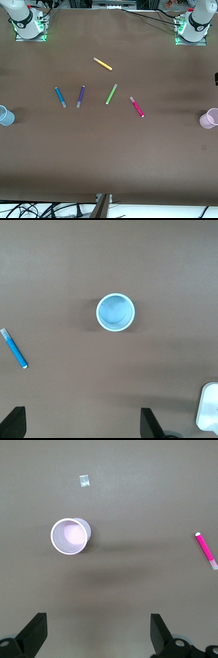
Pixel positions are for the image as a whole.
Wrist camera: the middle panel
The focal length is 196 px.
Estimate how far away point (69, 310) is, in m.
0.553
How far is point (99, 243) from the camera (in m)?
0.511
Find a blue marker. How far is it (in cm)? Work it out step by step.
Position in the image: (13, 348)
Edges: (1, 328), (26, 367)
Size in pixels = √((26 − 1)² + (367 − 328)²) = 46 px
Physical size ≈ 13.4 cm
Depth = focal length × physical size ÷ size in pixels = 196 × 13.4 ÷ 46 = 57.1 cm
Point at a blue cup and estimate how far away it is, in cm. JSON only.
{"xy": [115, 311], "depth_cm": 54.9}
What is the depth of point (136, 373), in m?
0.599
